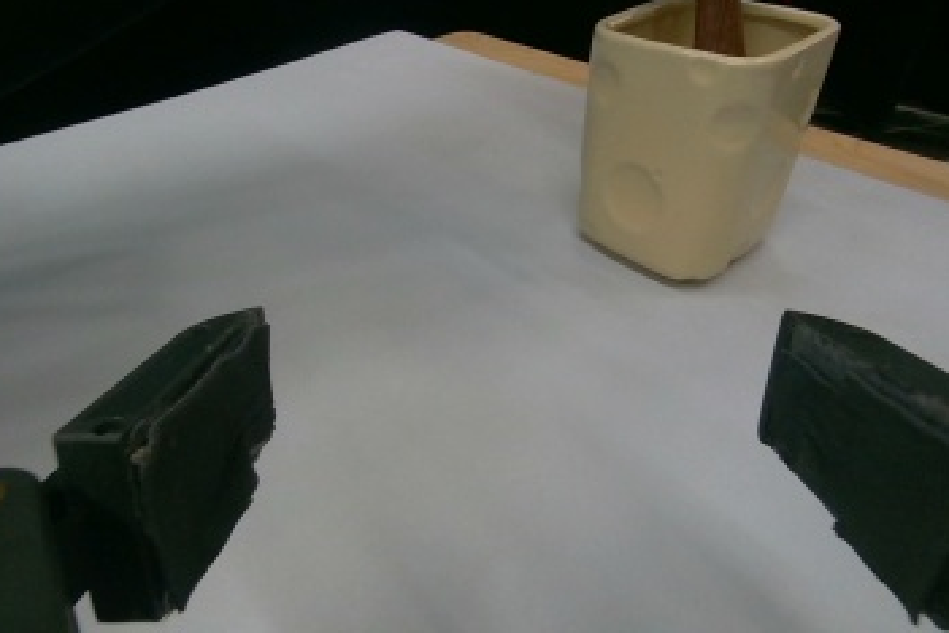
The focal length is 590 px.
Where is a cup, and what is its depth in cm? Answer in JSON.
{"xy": [698, 117], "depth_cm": 22.9}
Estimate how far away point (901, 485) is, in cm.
6.8
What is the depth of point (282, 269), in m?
0.314
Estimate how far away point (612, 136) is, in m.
0.264
